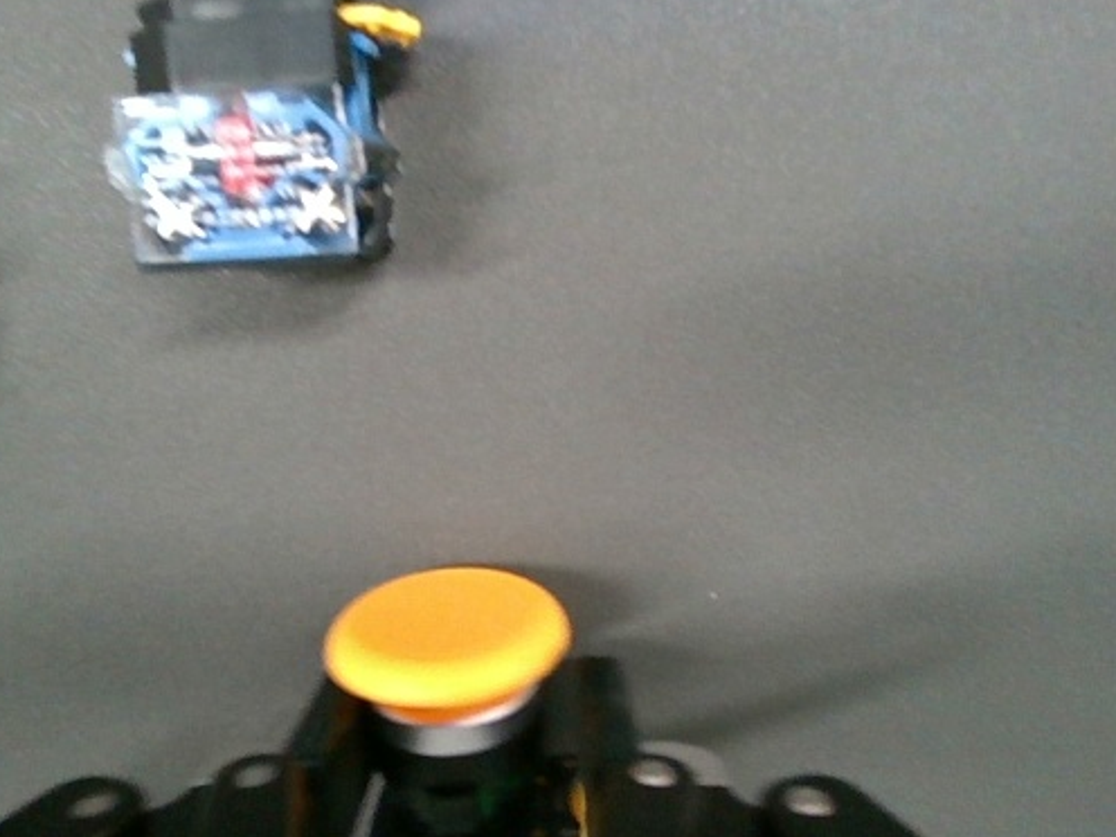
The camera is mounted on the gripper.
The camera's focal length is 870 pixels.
depth to the orange-yellow-capped button:
5.4 in
breadth of the orange-yellow-capped button:
1.5 in
